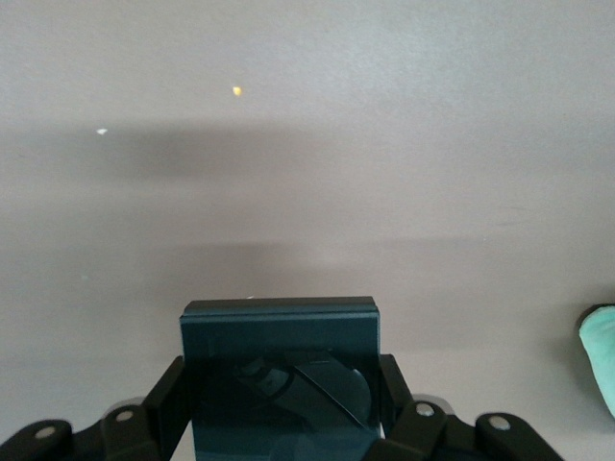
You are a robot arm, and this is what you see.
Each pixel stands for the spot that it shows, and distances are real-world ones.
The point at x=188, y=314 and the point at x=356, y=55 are 16.4 centimetres apart.
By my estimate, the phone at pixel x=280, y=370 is 13.0 centimetres from the camera.
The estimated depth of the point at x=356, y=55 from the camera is 20.6 centimetres.
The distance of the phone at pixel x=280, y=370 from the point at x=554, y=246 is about 21.6 centimetres.
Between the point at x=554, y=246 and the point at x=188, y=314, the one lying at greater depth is the point at x=554, y=246.
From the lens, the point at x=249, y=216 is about 23.3 centimetres away.
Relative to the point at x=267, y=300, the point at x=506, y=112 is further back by 8.2 centimetres.
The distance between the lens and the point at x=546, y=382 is 28.6 centimetres.
